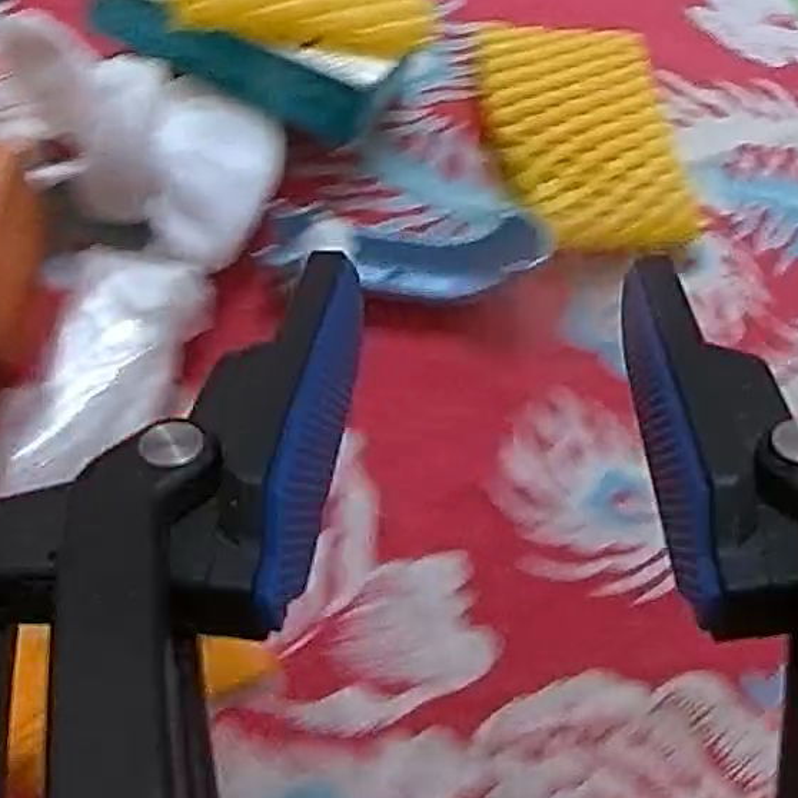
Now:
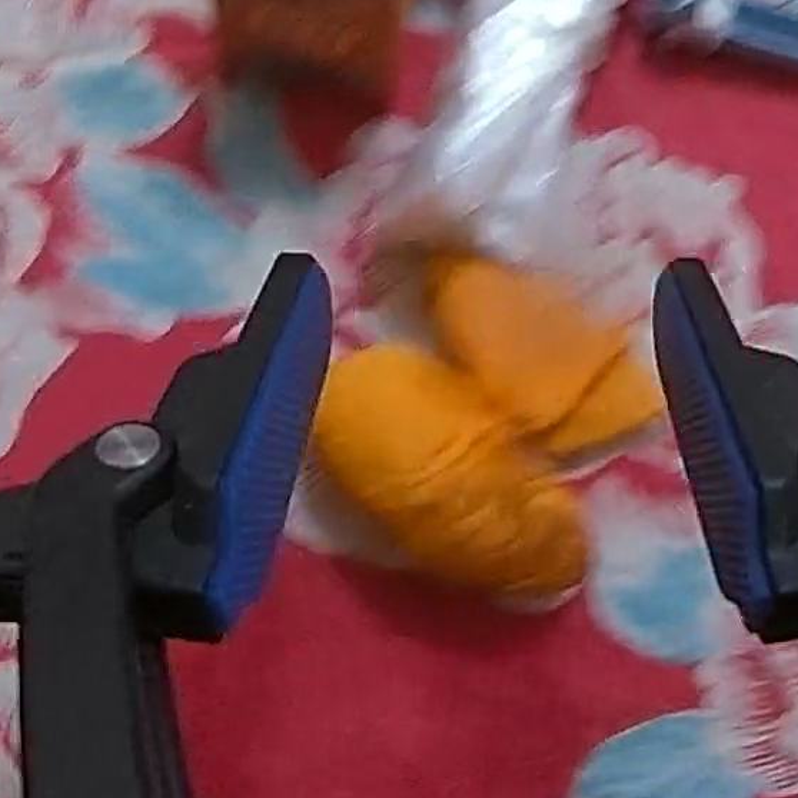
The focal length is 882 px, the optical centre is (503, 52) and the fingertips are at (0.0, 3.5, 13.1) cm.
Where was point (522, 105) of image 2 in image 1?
[104, 397]
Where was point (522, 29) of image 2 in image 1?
[108, 315]
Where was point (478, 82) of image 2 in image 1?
[60, 377]
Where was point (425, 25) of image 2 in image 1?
[53, 285]
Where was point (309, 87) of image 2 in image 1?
out of view
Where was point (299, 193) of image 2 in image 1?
out of view
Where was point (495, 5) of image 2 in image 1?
[93, 282]
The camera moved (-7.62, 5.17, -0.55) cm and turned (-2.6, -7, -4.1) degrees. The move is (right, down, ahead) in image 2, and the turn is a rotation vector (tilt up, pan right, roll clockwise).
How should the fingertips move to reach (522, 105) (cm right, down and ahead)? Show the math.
Match in image 1: (104, 397)
Lens distortion: too large to triangulate
Depth by eye: about 18.9 cm
Right of the camera = (x - centre x) * depth / focal length = (522 - 503) * 18.9 / 882 = 0.4 cm
Down from the camera = (y - centre y) * depth / focal length = (105 - 52) * 18.9 / 882 = 1.1 cm
From the fingertips = (right, down, depth) - fingertips = (0.4, 1.1, 18.9) - (0.0, 3.5, 13.1) = (0.4, -2.4, 5.8) cm
Would the fingertips close on that exact spot? no
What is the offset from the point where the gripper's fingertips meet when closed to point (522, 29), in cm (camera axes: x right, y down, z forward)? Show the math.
Match in image 1: (108, 315)
Lens distortion: too large to triangulate
Depth by eye: about 20.2 cm
Right of the camera = (x - centre x) * depth / focal length = (522 - 503) * 20.2 / 882 = 0.4 cm
Down from the camera = (y - centre y) * depth / focal length = (29 - 52) * 20.2 / 882 = -0.5 cm
From the fingertips = (right, down, depth) - fingertips = (0.4, -0.5, 20.2) - (0.0, 3.5, 13.1) = (0.4, -4.0, 7.1) cm
Would the fingertips close on that exact spot? no
